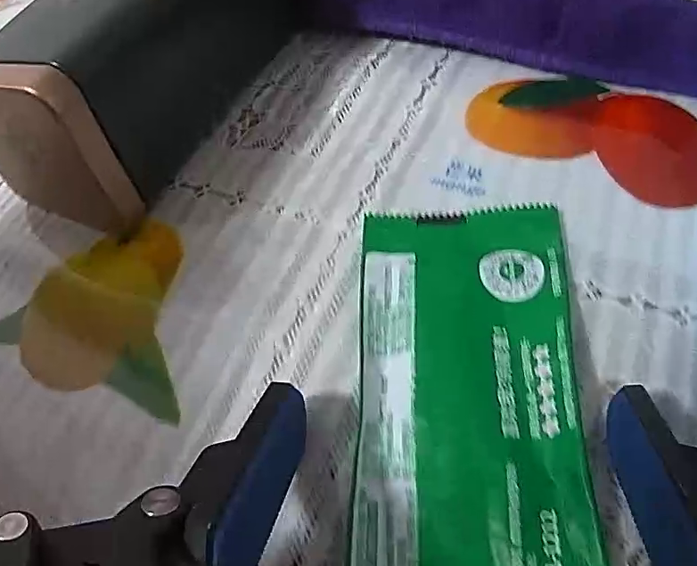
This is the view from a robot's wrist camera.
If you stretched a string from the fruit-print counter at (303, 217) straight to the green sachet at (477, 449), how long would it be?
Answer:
0.084 m
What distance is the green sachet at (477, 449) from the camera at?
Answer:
0.114 m
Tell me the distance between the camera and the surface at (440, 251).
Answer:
0.145 m
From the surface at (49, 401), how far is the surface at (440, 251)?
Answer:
0.122 m
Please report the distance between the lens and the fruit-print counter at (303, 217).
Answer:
0.162 m
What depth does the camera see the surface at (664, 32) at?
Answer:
0.151 m
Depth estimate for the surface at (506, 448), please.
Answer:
0.112 m
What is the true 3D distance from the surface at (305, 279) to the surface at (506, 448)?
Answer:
0.069 m
